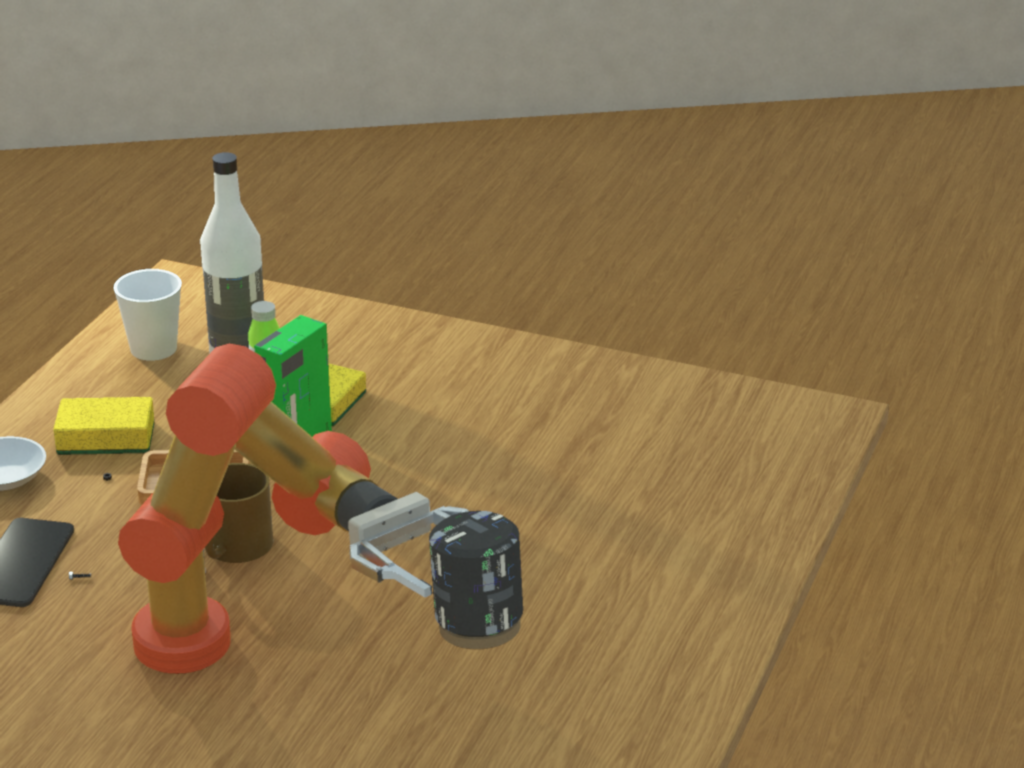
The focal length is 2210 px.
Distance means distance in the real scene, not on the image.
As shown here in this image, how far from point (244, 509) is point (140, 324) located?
0.480 metres

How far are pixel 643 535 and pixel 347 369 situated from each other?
0.490 metres

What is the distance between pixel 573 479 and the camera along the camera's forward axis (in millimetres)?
2694

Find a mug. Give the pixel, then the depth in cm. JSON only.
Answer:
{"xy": [243, 516], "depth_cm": 251.3}

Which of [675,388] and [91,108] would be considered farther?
[91,108]

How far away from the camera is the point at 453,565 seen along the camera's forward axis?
7.092ft

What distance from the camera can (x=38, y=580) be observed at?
2501 mm

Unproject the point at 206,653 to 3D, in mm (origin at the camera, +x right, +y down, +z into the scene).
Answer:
(-327, 288, 2368)

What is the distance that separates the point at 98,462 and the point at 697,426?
74.8cm

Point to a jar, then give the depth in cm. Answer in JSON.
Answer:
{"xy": [476, 579], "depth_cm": 216.3}

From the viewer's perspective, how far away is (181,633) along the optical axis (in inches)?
93.25

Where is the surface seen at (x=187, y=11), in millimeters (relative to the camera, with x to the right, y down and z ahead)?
(-776, -891, 5291)

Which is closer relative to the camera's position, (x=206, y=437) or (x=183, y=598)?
(x=206, y=437)

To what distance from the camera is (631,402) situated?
9.335 ft

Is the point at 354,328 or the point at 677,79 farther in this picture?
the point at 677,79

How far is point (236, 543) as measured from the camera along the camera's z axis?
8.302 ft

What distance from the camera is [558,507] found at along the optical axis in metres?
2.643

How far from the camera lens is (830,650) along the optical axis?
3741 millimetres

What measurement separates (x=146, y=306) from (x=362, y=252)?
2092 millimetres
